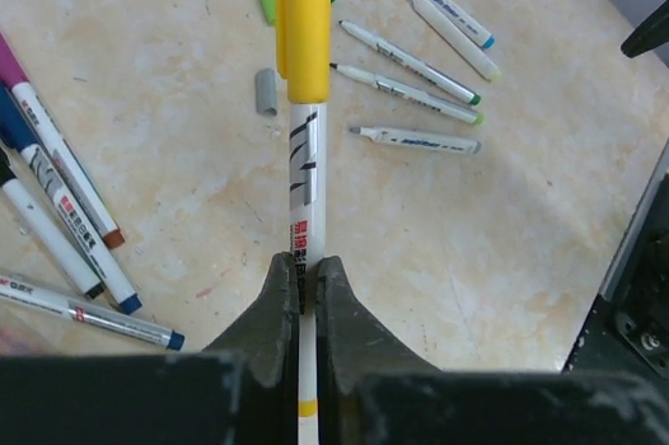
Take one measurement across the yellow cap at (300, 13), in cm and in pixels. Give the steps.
Physical size ~ 1.3 cm
Opposite edges: (276, 13), (329, 14)
Apparent size = sqrt((329 - 276)**2 + (14 - 13)**2) = 53 px
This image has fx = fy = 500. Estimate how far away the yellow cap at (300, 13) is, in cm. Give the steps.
Depth = focal length * physical size / apparent size = 500 * 1.3 / 53 = 12.3 cm
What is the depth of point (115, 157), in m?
0.277
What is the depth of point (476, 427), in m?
0.031
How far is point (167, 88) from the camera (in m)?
0.303
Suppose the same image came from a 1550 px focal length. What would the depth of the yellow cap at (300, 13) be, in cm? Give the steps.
Depth = focal length * physical size / apparent size = 1550 * 1.3 / 53 = 38.0 cm
